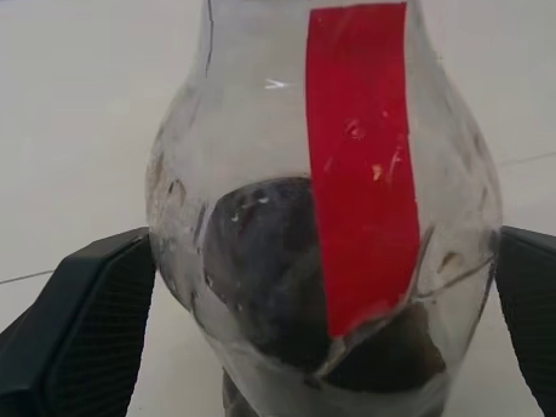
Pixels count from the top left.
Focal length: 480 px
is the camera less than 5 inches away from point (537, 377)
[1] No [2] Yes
2
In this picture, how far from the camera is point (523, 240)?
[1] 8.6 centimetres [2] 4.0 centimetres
1
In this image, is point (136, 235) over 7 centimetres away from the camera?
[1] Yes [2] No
1
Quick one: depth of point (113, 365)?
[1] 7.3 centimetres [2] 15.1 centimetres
1
